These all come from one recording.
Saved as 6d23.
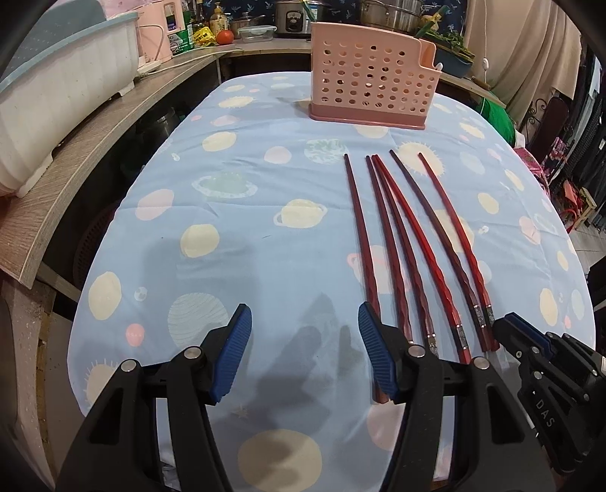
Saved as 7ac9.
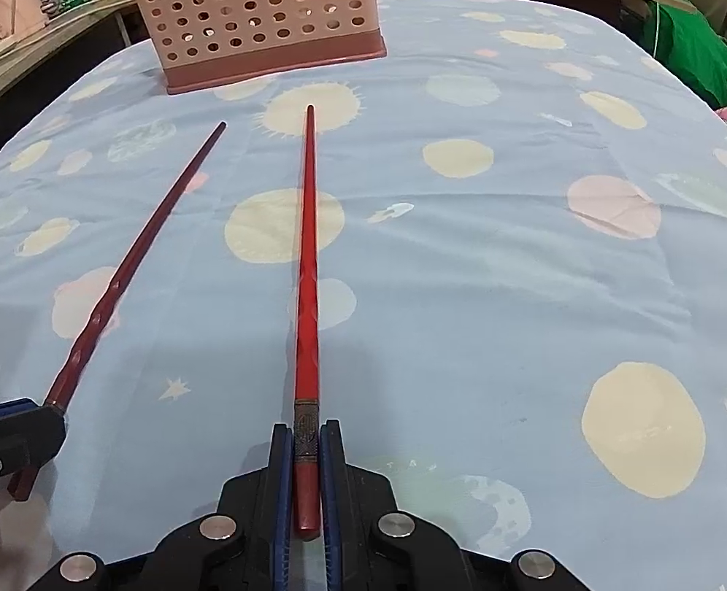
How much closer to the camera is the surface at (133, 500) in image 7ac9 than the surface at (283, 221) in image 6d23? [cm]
7.9
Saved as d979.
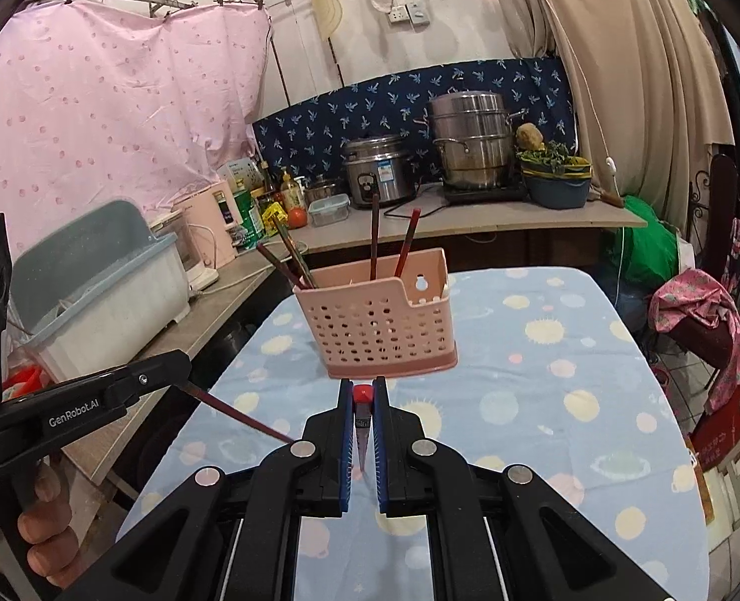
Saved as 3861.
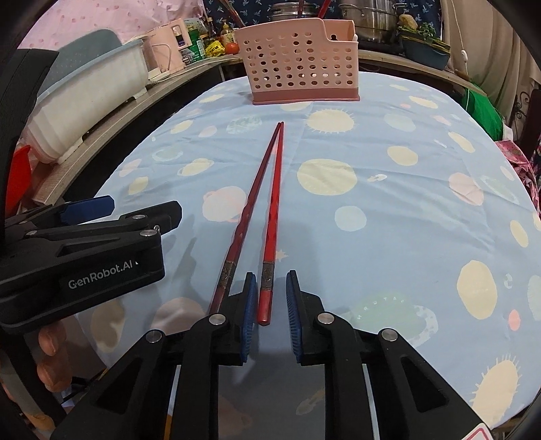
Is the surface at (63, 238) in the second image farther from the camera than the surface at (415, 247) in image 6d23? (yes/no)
Yes
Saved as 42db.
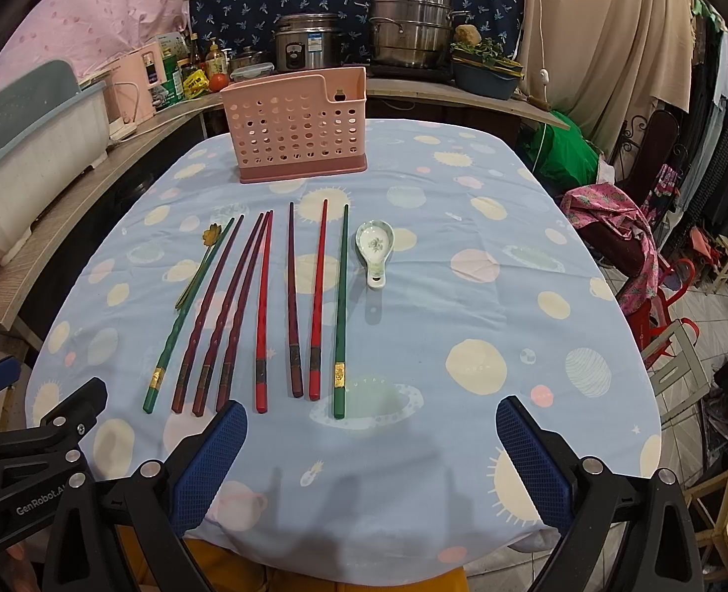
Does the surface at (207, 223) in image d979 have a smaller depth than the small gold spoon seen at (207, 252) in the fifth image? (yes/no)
No
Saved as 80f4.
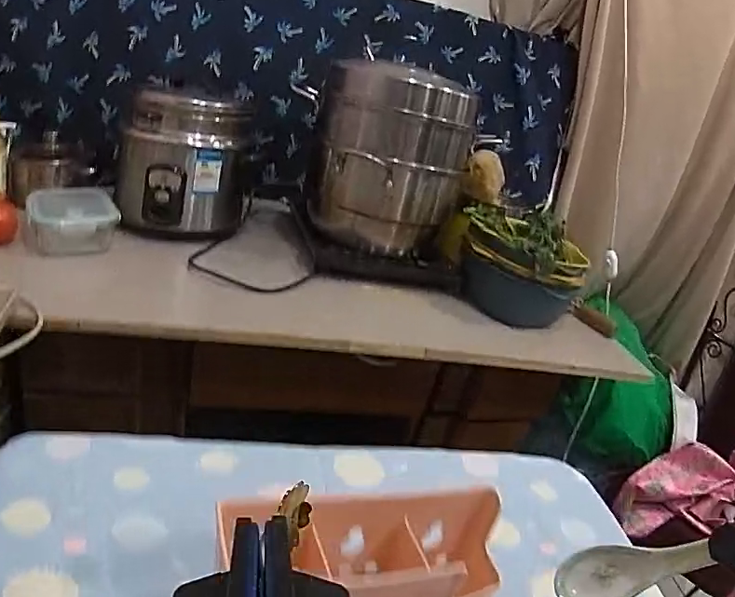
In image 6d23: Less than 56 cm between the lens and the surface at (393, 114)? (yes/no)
Yes
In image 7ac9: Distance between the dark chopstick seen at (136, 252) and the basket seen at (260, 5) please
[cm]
21.8
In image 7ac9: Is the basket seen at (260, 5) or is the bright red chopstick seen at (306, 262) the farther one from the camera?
basket
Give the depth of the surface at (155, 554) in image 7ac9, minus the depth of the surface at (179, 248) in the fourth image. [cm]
-10.1
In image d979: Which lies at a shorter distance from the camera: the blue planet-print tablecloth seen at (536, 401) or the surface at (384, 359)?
blue planet-print tablecloth seen at (536, 401)
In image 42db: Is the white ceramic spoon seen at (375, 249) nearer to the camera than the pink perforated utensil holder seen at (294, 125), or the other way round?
white ceramic spoon
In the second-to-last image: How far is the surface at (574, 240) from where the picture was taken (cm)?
32.0
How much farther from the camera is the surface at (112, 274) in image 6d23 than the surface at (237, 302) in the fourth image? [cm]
7.1
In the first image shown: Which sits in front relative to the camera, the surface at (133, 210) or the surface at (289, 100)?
surface at (133, 210)
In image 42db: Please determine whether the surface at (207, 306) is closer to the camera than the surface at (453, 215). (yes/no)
Yes
